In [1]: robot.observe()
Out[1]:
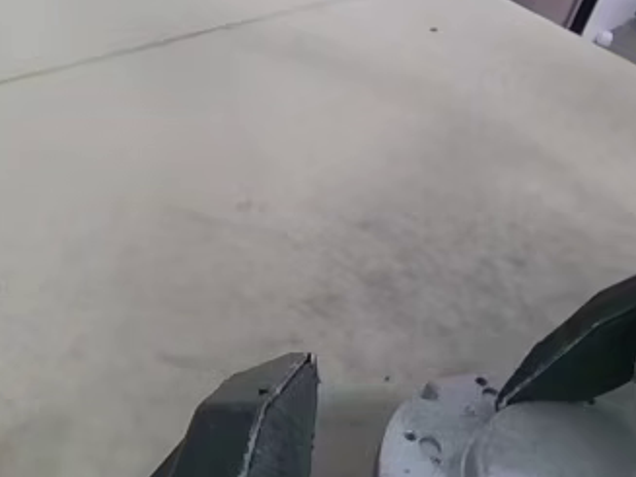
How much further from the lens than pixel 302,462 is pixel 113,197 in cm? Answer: 11.6
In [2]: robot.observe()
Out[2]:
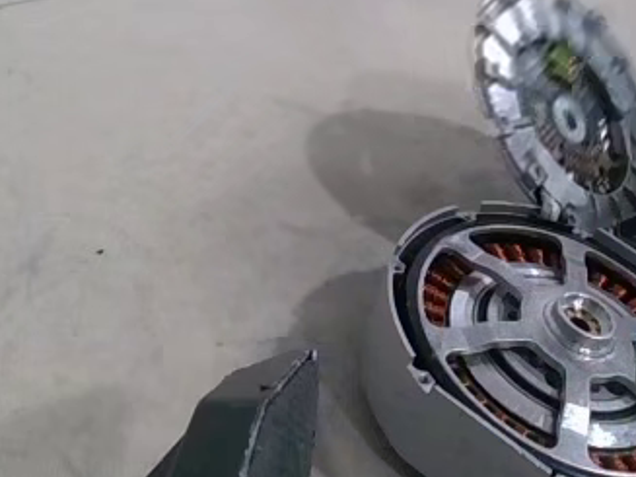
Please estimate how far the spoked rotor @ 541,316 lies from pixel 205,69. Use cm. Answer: 13.5
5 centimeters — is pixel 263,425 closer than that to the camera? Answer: nope
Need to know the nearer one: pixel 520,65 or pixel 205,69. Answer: pixel 520,65
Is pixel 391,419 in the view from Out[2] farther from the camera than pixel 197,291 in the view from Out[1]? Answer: nope
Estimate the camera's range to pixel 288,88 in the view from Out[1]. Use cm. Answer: 31.0
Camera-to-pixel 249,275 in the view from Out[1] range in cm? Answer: 21.0
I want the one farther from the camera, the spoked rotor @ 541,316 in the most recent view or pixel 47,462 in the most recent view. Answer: spoked rotor @ 541,316 in the most recent view
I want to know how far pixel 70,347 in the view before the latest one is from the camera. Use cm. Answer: 17.4
